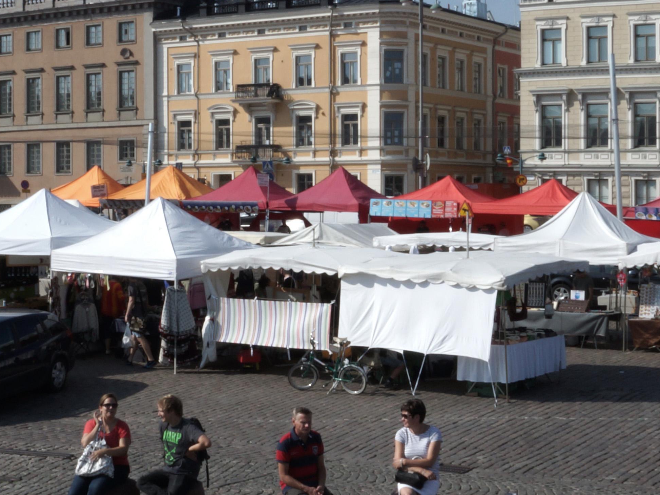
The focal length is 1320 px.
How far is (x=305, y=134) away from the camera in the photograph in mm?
66074

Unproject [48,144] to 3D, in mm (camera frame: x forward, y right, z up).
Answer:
(73359, -15934, 5828)

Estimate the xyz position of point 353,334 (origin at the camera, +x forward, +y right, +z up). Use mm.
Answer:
(21912, 364, -1445)

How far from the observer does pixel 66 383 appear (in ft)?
72.3

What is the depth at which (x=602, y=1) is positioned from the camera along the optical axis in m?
60.1

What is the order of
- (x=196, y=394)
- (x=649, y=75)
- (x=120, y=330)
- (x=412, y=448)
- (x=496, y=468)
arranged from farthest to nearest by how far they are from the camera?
1. (x=649, y=75)
2. (x=120, y=330)
3. (x=196, y=394)
4. (x=496, y=468)
5. (x=412, y=448)

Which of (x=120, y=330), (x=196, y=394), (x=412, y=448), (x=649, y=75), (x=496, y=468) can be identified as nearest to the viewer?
(x=412, y=448)

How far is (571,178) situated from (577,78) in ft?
14.8

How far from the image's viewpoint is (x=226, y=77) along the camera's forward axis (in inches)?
2674

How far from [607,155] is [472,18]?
42.6ft

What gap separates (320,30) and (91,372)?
4352cm

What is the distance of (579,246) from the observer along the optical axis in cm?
2912

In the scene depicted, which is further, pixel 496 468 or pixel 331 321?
pixel 331 321

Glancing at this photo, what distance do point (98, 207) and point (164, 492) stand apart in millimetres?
33250

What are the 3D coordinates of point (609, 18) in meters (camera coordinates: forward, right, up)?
(59.90, 12.45, 10.27)

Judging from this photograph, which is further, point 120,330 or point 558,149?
point 558,149

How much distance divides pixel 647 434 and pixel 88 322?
1224cm

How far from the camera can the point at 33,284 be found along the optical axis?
3098 centimetres

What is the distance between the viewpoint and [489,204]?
40.0 m

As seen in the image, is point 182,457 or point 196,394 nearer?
point 182,457

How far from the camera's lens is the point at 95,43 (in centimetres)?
7119

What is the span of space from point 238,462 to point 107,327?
11415 millimetres

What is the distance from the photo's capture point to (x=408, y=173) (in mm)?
64235
